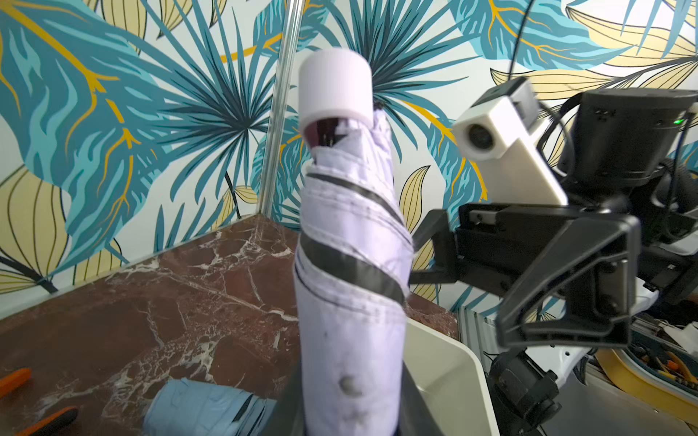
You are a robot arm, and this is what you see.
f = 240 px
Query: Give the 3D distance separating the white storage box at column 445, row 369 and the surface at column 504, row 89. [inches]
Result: 14.7 in.
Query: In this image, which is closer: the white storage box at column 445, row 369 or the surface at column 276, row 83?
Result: The white storage box at column 445, row 369.
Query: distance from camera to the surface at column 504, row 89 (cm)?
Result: 16.0 cm.
